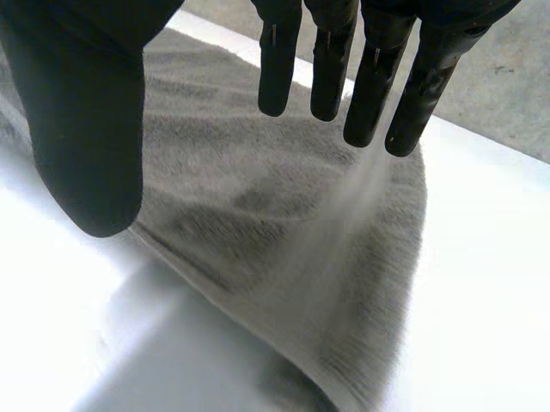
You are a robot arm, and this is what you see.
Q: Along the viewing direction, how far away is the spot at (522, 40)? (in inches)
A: Close to 20.9 in.
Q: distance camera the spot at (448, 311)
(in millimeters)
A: About 279 mm.
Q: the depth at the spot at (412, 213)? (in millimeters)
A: Roughly 374 mm.
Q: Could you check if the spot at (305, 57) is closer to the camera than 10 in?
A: No.
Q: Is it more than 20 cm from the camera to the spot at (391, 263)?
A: Yes.
